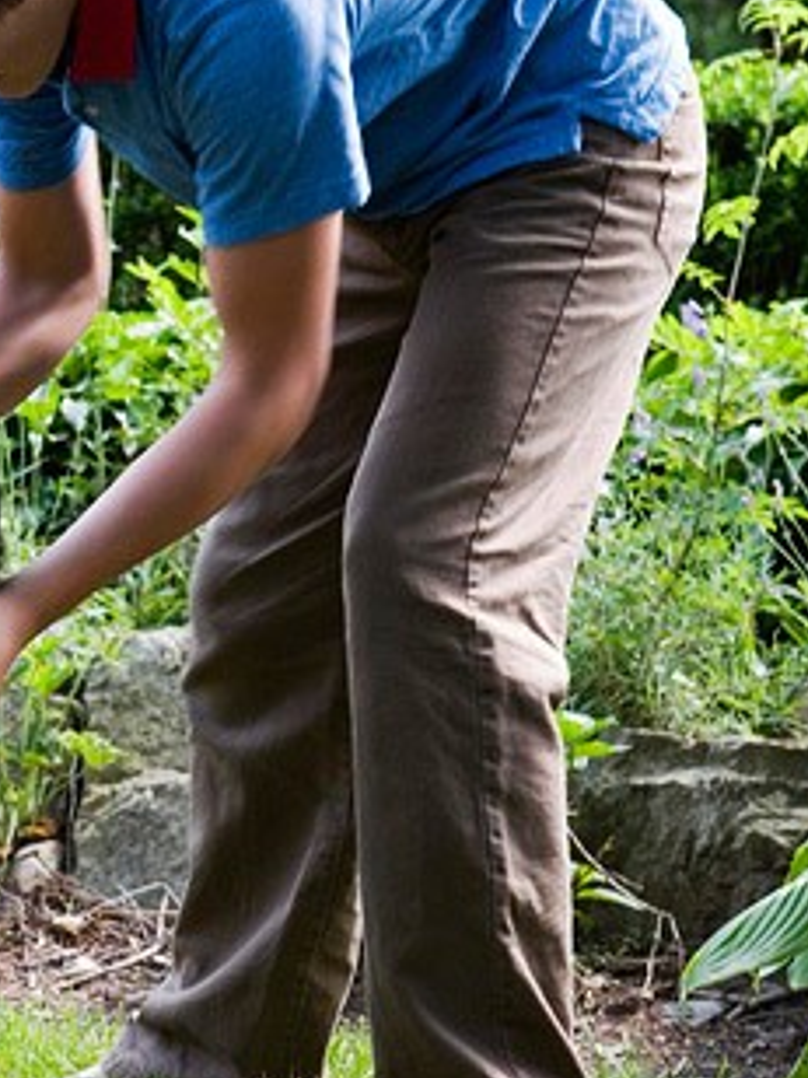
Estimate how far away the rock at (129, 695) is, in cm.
581.2
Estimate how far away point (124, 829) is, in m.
5.633
